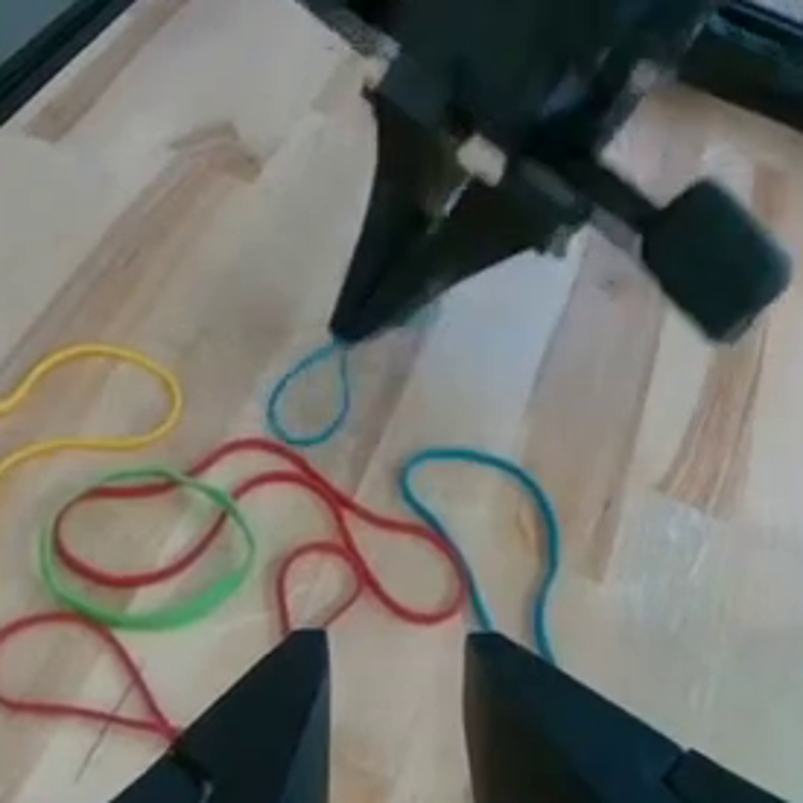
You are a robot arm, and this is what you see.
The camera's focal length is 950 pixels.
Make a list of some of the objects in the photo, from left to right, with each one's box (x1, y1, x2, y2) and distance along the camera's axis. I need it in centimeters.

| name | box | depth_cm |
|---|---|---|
| green rubber band | [38, 467, 257, 631] | 27.8 |
| red rubber band | [53, 438, 467, 625] | 31.2 |
| black plastic object | [304, 0, 788, 342] | 26.9 |

